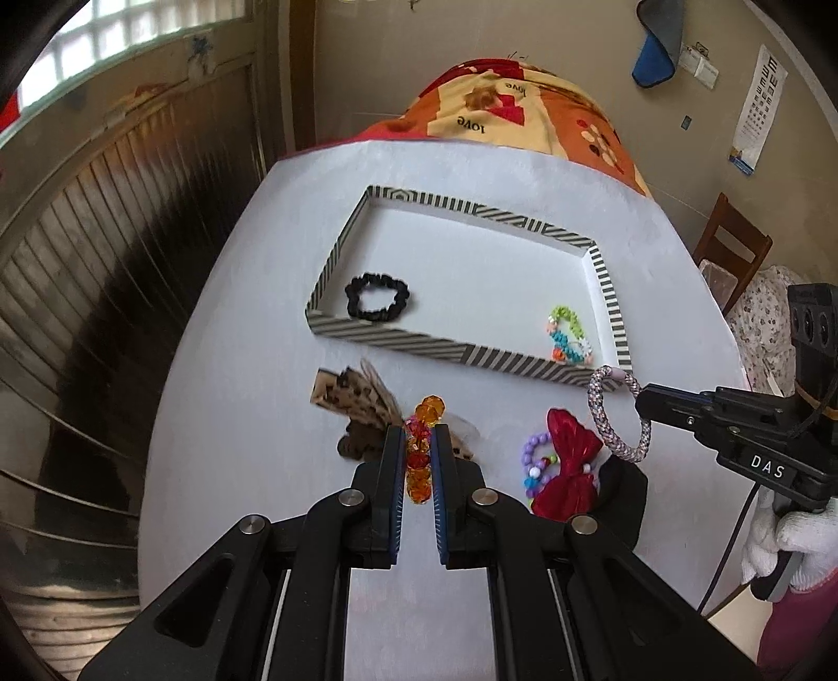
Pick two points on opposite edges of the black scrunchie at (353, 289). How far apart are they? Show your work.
Actual size: about 6.2 cm
Opposite edges: (346, 295), (406, 300)
Apparent size = sqrt((406 - 346)^2 + (300 - 295)^2) = 60 px
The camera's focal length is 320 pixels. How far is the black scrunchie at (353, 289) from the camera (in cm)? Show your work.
Depth = focal length * actual size / apparent size = 320 * 6.2 / 60 = 33.1 cm
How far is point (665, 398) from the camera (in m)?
0.146
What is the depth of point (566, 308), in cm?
34.7
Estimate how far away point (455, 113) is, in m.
0.467
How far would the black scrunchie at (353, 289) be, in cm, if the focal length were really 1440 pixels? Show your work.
Depth = focal length * actual size / apparent size = 1440 * 6.2 / 60 = 148.8 cm
